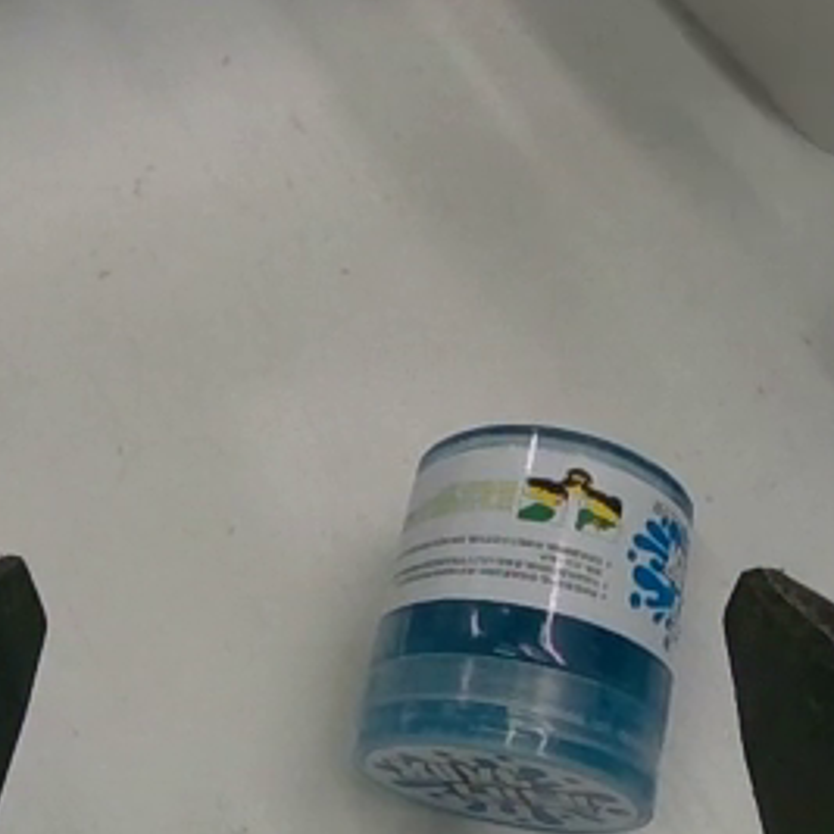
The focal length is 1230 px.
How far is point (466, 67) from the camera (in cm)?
39.6
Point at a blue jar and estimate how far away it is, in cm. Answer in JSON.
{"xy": [516, 670], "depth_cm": 23.5}
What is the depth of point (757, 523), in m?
0.316
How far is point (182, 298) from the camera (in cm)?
35.9
